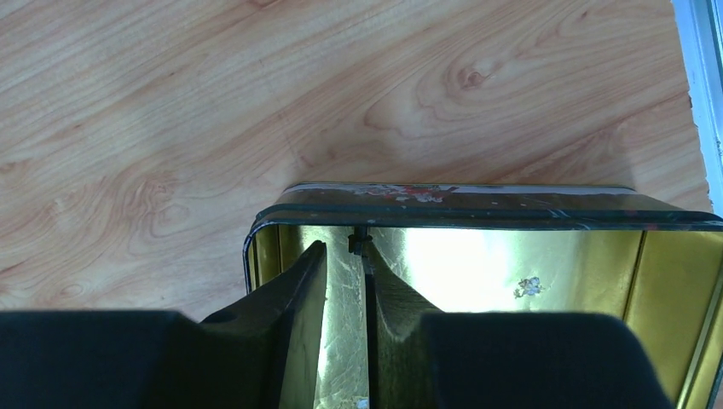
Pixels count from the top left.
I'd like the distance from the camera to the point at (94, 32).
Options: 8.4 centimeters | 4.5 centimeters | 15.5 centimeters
15.5 centimeters

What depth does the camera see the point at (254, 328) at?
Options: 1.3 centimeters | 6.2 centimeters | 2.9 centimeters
6.2 centimeters

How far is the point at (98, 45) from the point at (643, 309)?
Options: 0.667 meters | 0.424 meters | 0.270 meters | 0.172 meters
0.270 meters

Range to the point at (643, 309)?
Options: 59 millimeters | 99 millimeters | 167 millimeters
167 millimeters

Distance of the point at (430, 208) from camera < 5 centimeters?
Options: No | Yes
No

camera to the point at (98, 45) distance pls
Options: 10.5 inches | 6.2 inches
6.2 inches

